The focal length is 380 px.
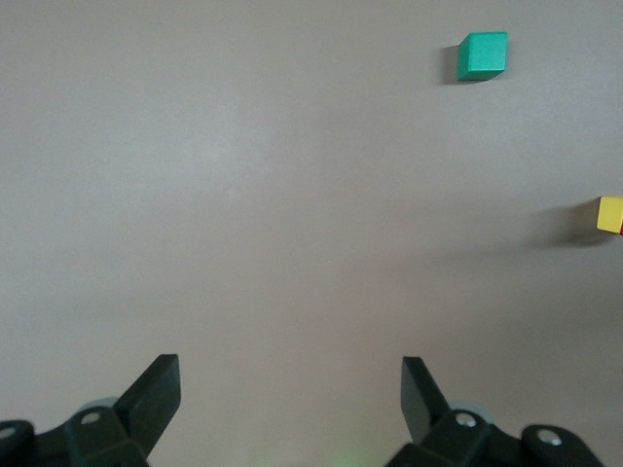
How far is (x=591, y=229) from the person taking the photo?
571mm

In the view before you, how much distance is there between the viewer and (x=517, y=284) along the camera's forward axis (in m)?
0.592

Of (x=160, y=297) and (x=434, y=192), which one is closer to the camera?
(x=434, y=192)

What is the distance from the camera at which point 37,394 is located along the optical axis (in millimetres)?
683

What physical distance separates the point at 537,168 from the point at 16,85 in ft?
2.681

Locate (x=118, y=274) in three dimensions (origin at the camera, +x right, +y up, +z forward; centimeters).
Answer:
(-33.1, -6.3, 63.4)

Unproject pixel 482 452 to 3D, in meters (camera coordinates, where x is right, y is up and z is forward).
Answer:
(0.043, -0.055, 0.095)

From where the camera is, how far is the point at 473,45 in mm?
497

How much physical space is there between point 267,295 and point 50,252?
0.378 m

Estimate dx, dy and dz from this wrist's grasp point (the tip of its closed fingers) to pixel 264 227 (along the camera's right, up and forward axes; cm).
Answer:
(-7.0, 7.9, 43.9)

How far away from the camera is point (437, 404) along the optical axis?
4.54 inches

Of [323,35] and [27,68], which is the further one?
[27,68]

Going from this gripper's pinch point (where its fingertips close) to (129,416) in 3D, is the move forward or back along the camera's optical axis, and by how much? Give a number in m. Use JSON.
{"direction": "back", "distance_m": 0.050}

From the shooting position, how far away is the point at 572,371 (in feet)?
1.999

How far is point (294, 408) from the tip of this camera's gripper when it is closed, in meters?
0.544

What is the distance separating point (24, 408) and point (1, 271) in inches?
10.17

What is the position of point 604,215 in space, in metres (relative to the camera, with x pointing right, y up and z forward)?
(0.430, 0.033, 0.556)

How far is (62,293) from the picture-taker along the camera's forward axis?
0.646 meters

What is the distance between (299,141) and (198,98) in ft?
0.554

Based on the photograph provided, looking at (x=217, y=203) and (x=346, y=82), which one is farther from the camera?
(x=217, y=203)

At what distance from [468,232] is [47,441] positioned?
57.7 cm

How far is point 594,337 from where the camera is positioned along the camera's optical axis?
598 millimetres

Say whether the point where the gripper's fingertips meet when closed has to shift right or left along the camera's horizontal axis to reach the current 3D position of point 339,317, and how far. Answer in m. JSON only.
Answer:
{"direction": "right", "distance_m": 0.051}

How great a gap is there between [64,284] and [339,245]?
0.475 m

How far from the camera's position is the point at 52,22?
57.1 centimetres
